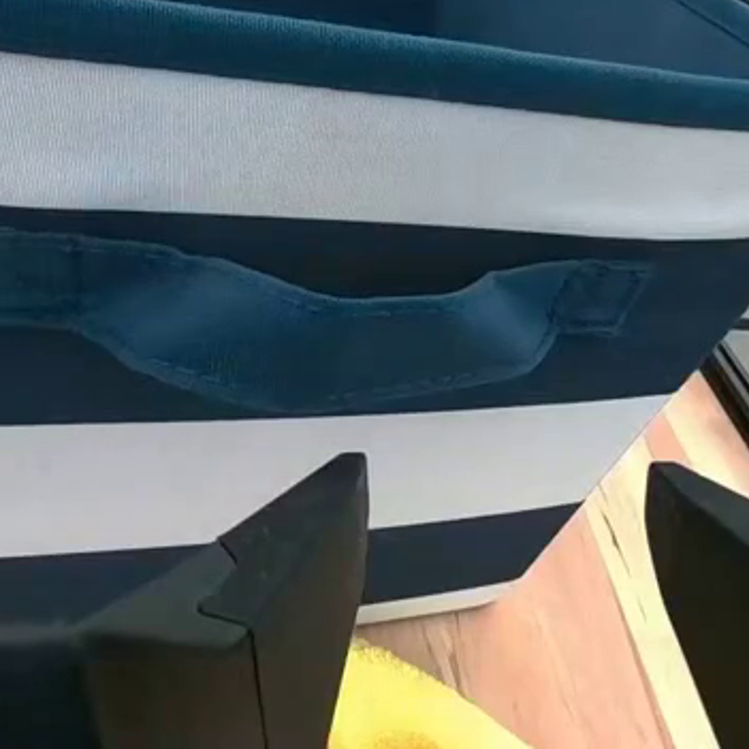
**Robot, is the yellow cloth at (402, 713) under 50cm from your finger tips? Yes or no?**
yes

